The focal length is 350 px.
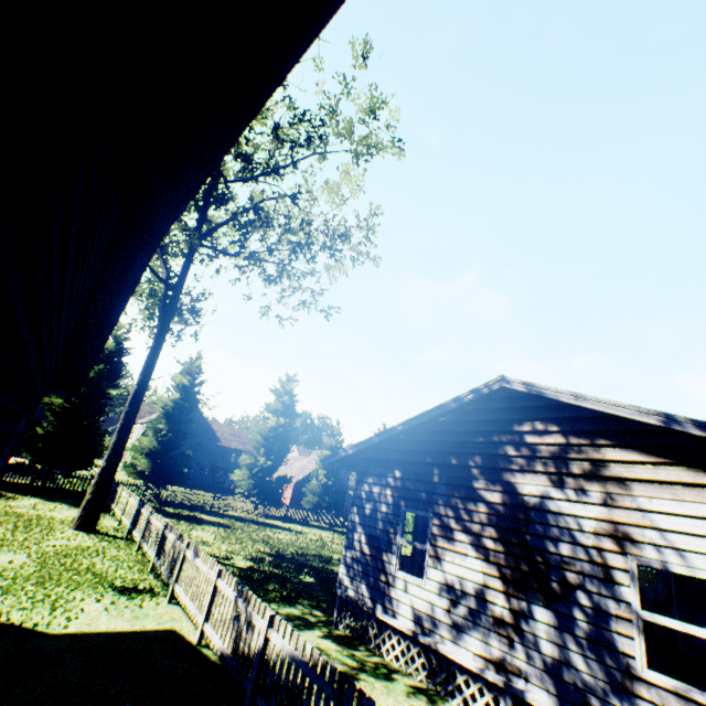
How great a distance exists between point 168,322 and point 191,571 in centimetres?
1171

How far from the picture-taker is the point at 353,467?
12562 millimetres

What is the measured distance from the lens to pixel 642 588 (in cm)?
1970

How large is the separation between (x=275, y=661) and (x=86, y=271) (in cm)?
624

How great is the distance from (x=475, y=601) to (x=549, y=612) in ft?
4.82

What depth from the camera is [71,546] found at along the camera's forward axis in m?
11.9

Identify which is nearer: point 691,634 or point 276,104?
point 691,634

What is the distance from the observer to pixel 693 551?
5.29 meters

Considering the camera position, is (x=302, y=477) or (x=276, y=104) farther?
(x=302, y=477)

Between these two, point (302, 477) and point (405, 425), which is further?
point (302, 477)

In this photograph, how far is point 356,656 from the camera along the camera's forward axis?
8125 millimetres

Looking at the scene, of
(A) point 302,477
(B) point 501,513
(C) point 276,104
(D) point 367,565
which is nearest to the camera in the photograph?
(B) point 501,513

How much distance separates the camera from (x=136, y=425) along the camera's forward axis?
54.7 m

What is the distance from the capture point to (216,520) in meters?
24.5

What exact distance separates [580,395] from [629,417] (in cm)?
81

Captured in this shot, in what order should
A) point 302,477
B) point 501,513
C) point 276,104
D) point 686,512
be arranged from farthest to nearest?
point 302,477
point 276,104
point 501,513
point 686,512

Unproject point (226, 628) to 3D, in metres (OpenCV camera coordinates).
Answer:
(-2.42, 5.28, 6.77)

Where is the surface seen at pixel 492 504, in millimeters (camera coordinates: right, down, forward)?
(3070, 3337, 7766)

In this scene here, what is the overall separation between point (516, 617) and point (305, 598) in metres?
7.61

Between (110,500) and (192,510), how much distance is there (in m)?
7.22

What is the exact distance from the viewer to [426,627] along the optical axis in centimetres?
784

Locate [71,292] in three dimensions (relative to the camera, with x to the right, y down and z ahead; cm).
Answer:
(-320, -68, 401)

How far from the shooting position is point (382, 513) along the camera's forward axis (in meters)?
9.98
